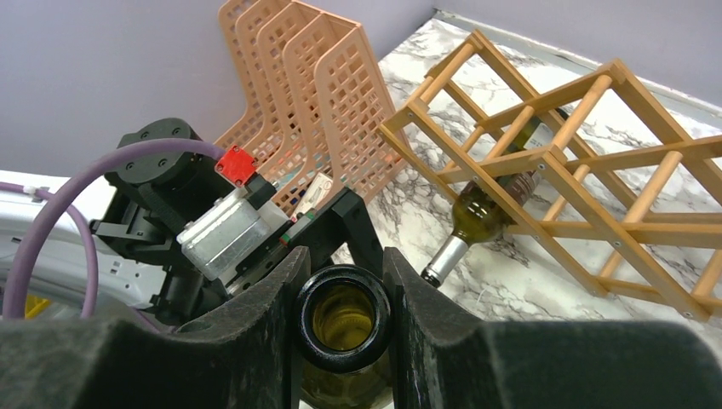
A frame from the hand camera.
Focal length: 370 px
The photo places the spot at <645, 35> at a depth of 54 centimetres.
In this image, the depth of the spot at <327, 212> is roughly 26 centimetres.
The segment joining the spot at <193, 192> and the spot at <327, 212> has a length of 9 centimetres.
Out of the spot at <324, 200> and the spot at <650, 240>, closest to the camera is the spot at <650, 240>.
When the spot at <242, 35> and the spot at <193, 192> are compared by distance to the camera, the closer is the spot at <193, 192>.
Along the camera's viewing axis, the spot at <232, 224> is 19 centimetres out.
